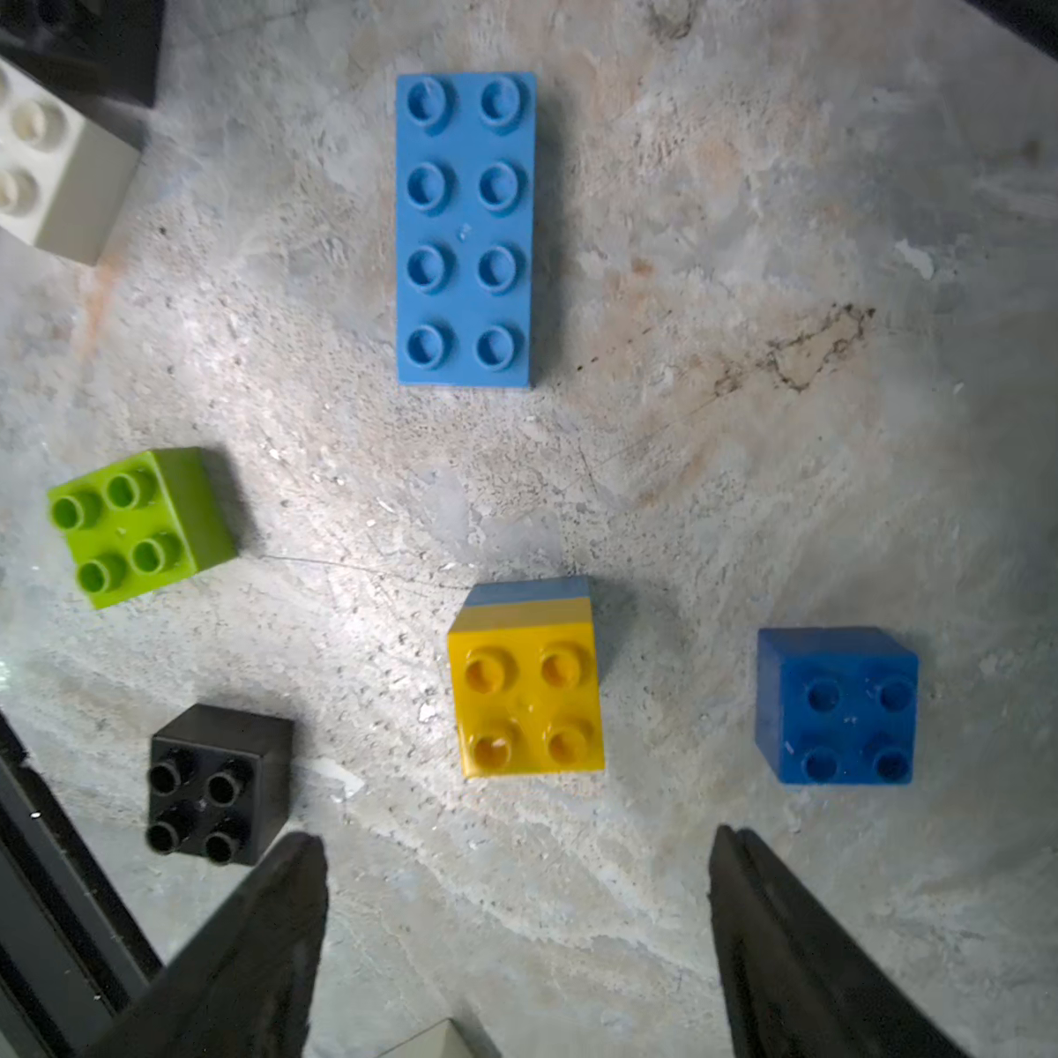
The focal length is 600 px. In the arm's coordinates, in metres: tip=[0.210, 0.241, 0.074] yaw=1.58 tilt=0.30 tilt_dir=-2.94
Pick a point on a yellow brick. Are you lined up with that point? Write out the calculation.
Yellow brick: pixel (523, 648)
Spot straight below the gripper: (521, 733)
Error right in the picture ≈ 0.000 m
Error up in the picture ≈ 0.018 m
Picture right, in the arm's axes = (cos(yaw), sin(yaw)) = (cos(1.58), sin(1.58)) = (-0.009, 1.000)
Picture up, in the arm's axes = (-sin(yaw), cos(yaw)) = (-1.000, -0.009)
Move = error right × picture right + error up × picture up = 0.000 × (-0.009, 1.000) + 0.018 × (-1.000, -0.009) = (-0.018, 0.000) m
Target = tip + move = (0.210, 0.241) + (-0.018, 0.000) = (0.192, 0.241) m
Distance to move = √((-0.018)² + 0.000²) = 0.018 m
Lined up (within 0.02 m)? 0.018 < 0.02, so yes
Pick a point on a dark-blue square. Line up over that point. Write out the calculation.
Dark-blue square: pixel (835, 677)
Spot straight below the gripper: (521, 733)
Error right in the picture ≈ 0.073 m
Error up in the picture ≈ 0.008 m
Picture right, in the arm's axes = (cos(yaw), sin(yaw)) = (cos(1.58), sin(1.58)) = (-0.009, 1.000)
Picture up, in the arm's axes = (-sin(yaw), cos(yaw)) = (-1.000, -0.009)
Move = error right × picture right + error up × picture up = 0.073 × (-0.009, 1.000) + 0.008 × (-1.000, -0.009) = (-0.009, 0.073) m
Target = tip + move = (0.210, 0.241) + (-0.009, 0.073) = (0.201, 0.314) m
Distance to move = √((-0.009)² + 0.073²) = 0.074 m
Lined up before the move (within 0.02 m)? 0.074 ≥ 0.02, so no
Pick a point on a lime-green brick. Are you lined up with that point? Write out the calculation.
Lime-green brick: pixel (135, 516)
Spot straight below the gripper: (521, 733)
Error right in the picture ≈ -0.099 m
Error up in the picture ≈ 0.042 m
Picture right, in the arm's axes = (cos(yaw), sin(yaw)) = (cos(1.58), sin(1.58)) = (-0.009, 1.000)
Picture up, in the arm's axes = (-sin(yaw), cos(yaw)) = (-1.000, -0.009)
Move = error right × picture right + error up × picture up = -0.099 × (-0.009, 1.000) + 0.042 × (-1.000, -0.009) = (-0.041, -0.099) m
Target = tip + move = (0.210, 0.241) + (-0.041, -0.099) = (0.169, 0.142) m
Distance to move = √((-0.041)² + (-0.099)²) = 0.107 m
Lined up (within 0.02 m)? 0.107 ≥ 0.02, so no
